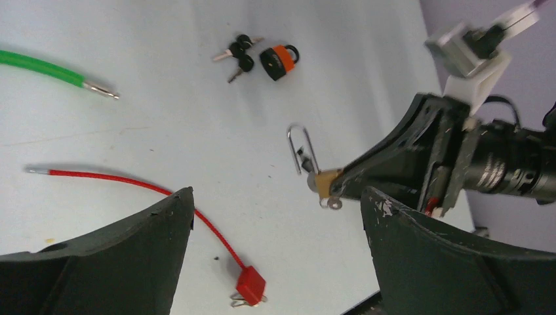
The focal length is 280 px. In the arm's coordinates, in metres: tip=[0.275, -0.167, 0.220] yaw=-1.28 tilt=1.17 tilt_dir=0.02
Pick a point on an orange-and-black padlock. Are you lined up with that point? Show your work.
Orange-and-black padlock: pixel (278, 62)
Where the gripper would land if lowered vertically: (179, 209)
Gap right in the image ≈ 0.118 m
Gap up in the image ≈ 0.210 m
Image right, in the arm's axes = (cos(yaw), sin(yaw)) = (cos(-1.28), sin(-1.28)) = (0.287, -0.958)
Image up, in the arm's axes = (-sin(yaw), cos(yaw)) = (0.958, 0.287)
Move = gap right × image right + gap up × image up = 0.118 × (0.287, -0.958) + 0.210 × (0.958, 0.287) = (0.235, -0.053) m
New position = tip + move = (0.275, -0.167) + (0.235, -0.053) = (0.510, -0.220) m
Distance to move = √(0.235² + (-0.053)²) = 0.241 m
Lined up (within 0.02 m)? 0.241 ≥ 0.02, so no
